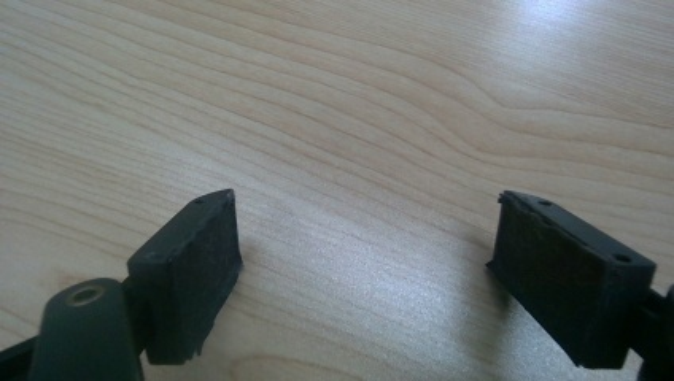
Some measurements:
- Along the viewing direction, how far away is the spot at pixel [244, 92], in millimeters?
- 136 mm
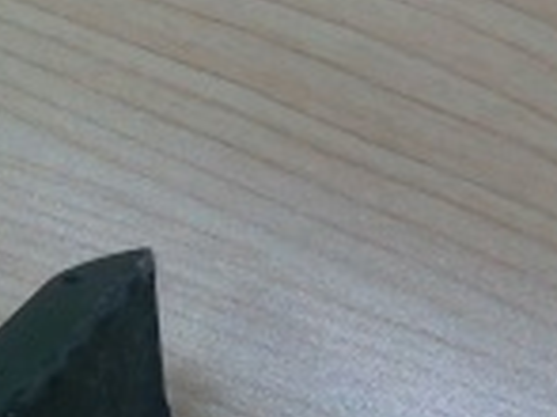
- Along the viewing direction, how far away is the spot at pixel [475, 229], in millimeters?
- 115 mm
